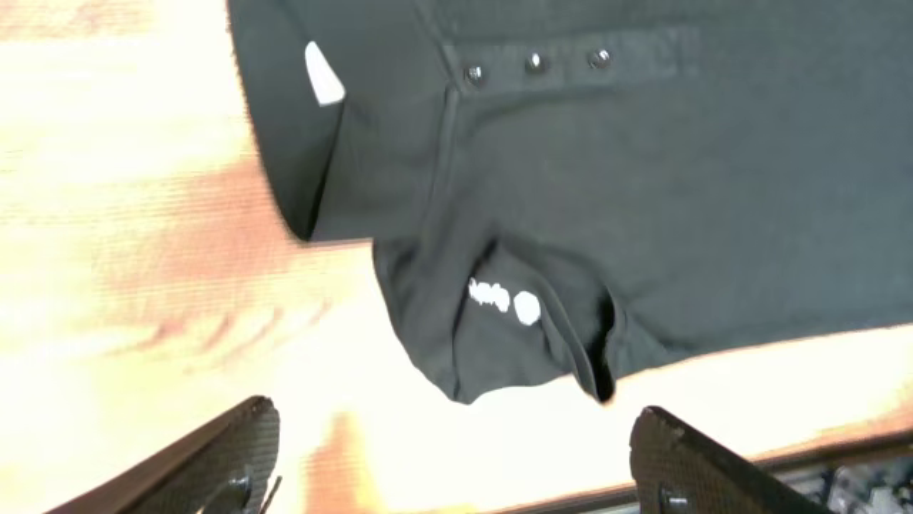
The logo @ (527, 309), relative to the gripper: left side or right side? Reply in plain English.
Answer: With respect to the fingers, the logo @ (527, 309) is located on the right.
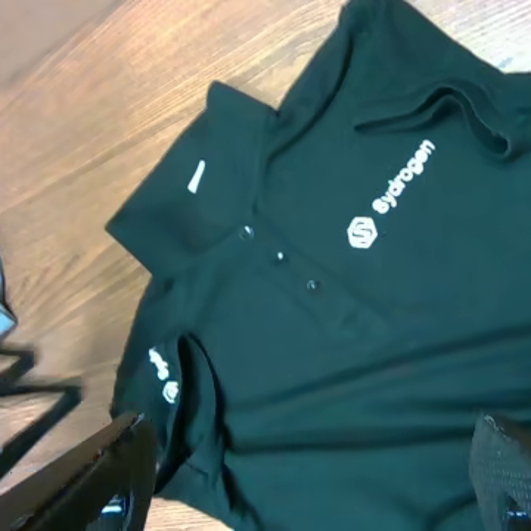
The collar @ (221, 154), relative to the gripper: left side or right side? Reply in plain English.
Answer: With respect to the fingers, the collar @ (221, 154) is located on the left.
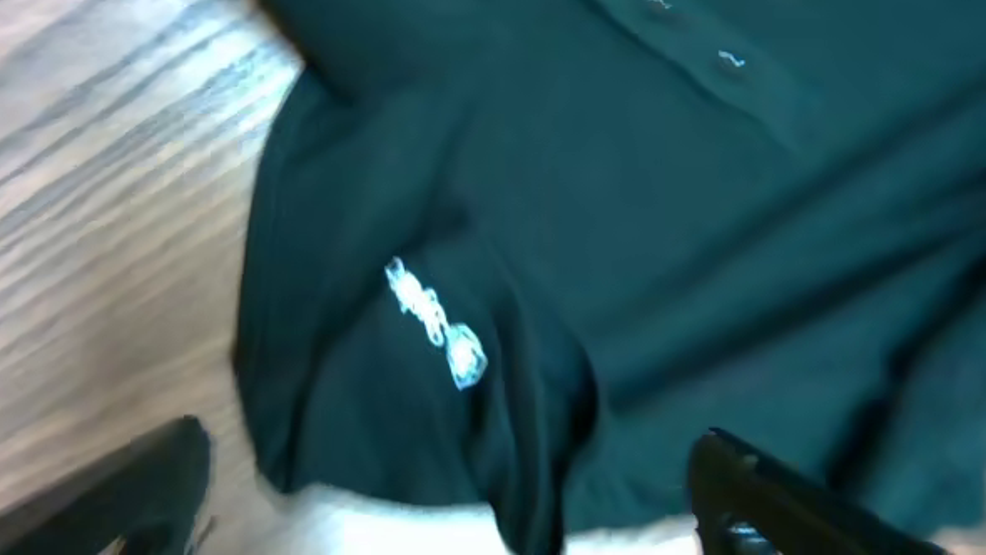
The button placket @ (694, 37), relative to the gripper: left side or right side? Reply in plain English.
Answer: With respect to the fingers, the button placket @ (694, 37) is located on the right.
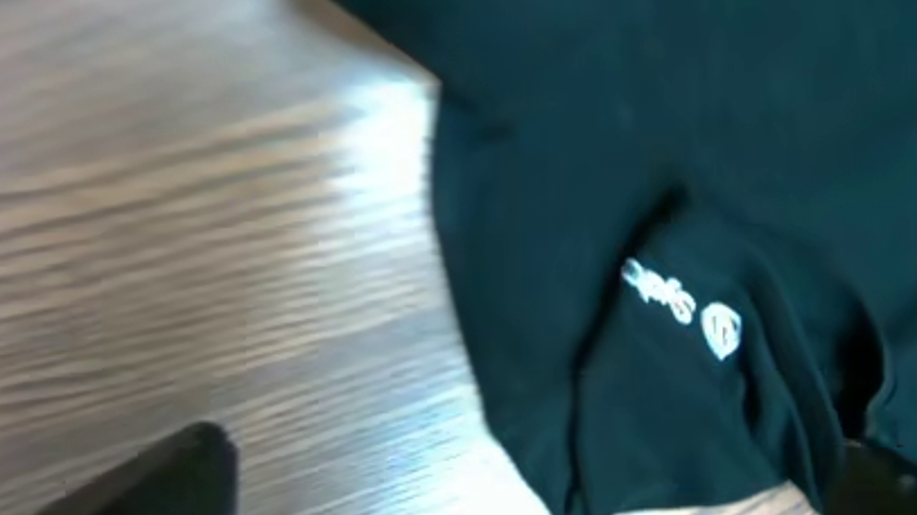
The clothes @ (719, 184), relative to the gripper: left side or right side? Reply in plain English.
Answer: With respect to the fingers, the clothes @ (719, 184) is located on the right.
